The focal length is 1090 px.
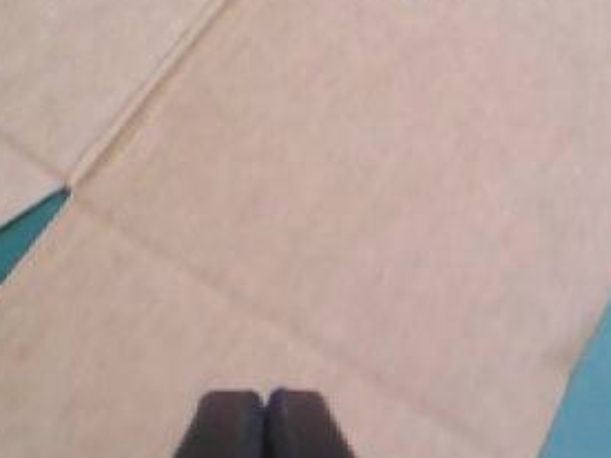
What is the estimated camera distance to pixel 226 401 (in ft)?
0.375

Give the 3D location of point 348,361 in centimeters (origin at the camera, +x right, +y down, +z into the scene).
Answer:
(0.8, 2.4, 20.0)

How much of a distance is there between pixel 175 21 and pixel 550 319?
0.326ft

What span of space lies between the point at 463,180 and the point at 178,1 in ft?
0.240

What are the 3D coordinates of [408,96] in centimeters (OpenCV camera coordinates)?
(2.2, -2.8, 23.0)

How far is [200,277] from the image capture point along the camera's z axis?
20.5 cm

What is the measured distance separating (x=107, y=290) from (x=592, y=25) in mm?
124

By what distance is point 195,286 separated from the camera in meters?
0.203

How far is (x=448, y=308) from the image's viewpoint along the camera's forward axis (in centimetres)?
20.8

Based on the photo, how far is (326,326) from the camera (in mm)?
203

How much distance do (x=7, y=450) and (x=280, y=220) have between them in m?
0.066

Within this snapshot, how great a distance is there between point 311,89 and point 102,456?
8.8 cm

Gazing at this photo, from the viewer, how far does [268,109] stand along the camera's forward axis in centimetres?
22.5

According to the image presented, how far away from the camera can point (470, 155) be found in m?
0.225

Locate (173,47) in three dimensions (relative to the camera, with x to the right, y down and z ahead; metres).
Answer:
(-0.028, -0.039, 0.230)

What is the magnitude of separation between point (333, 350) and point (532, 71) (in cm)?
8.0

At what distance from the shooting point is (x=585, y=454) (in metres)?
0.197

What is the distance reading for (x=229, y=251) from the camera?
0.682 feet
